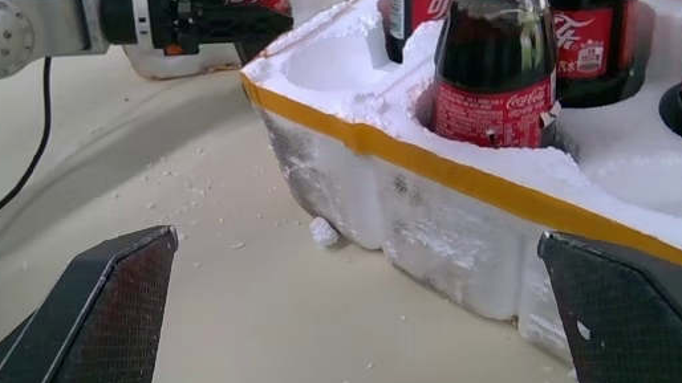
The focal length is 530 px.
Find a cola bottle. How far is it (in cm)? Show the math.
Pixel: (495, 56)
Endpoints: (449, 16), (551, 28)
Span in the image = √((551 − 449)² + (28 − 16)²) = 103 px
Real span ≈ 4.0 cm
Distance = focal length × real span / span in the image = 530 × 4.0 / 103 = 20.6 cm
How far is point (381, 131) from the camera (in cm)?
22.2
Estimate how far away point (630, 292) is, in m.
0.074
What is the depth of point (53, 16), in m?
0.369
